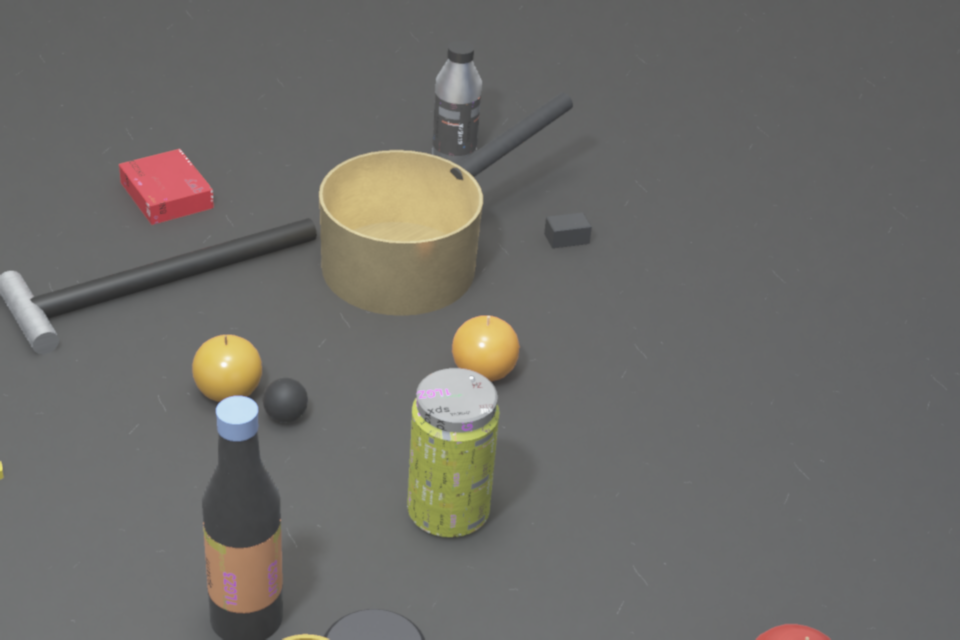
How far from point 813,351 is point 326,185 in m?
0.537

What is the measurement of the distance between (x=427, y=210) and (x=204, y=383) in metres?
0.375

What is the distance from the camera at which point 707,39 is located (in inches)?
82.57

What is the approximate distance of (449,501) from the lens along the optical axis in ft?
4.303

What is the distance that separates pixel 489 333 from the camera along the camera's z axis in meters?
1.477

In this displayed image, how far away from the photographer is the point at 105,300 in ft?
5.115

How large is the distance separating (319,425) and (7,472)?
11.23 inches

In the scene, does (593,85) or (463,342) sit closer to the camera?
(463,342)

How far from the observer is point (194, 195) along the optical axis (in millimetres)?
1686

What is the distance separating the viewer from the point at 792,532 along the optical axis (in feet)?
4.525

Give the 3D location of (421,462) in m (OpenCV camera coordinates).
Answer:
(-0.050, 0.121, 1.298)

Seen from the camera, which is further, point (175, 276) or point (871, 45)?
point (871, 45)

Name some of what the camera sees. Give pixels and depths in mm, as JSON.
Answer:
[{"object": "block", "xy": [567, 230], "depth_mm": 1682}, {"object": "box", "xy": [166, 186], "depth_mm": 1692}]

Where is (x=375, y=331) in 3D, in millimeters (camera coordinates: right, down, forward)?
(-107, 12, 1561)

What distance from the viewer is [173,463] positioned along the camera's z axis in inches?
54.94

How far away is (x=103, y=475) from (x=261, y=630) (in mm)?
243

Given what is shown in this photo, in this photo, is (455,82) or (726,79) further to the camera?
(726,79)

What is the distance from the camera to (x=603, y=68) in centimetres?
201.6
